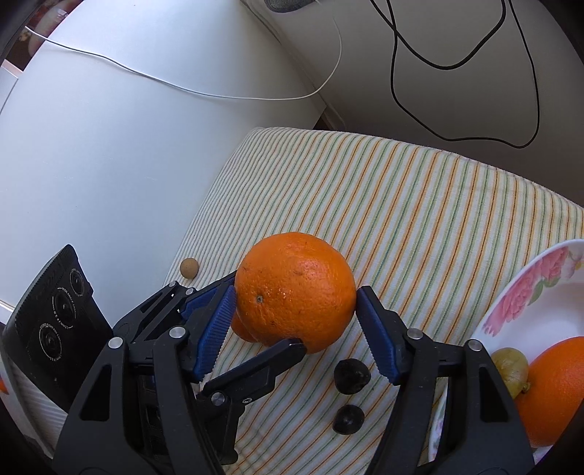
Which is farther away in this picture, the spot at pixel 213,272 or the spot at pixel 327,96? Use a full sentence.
Between the spot at pixel 327,96 and the spot at pixel 213,272, the one that lies farther from the camera is the spot at pixel 327,96.
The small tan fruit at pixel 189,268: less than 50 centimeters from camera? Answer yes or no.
yes
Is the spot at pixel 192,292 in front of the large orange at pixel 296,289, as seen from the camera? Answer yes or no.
no
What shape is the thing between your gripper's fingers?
Round, like a ball
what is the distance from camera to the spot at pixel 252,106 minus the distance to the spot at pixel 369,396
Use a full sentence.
From the camera, the spot at pixel 252,106 is more distant than the spot at pixel 369,396 by 20.5 centimeters.
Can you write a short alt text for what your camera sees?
A black gripper holds a round orange fruit above a striped cloth, with a plate of fruit at the right.
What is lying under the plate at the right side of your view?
A striped cloth
